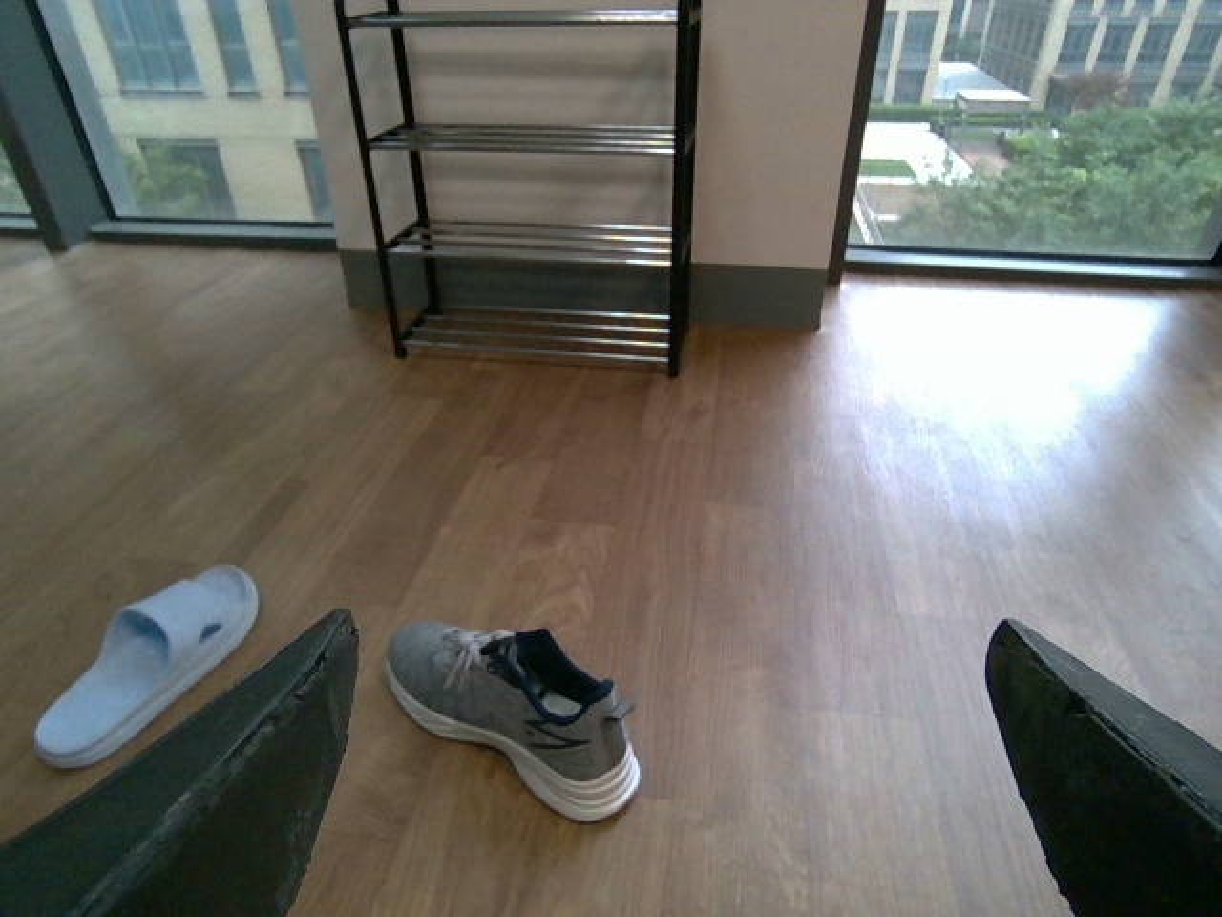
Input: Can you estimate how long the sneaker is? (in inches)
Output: Approx. 10.1 inches.
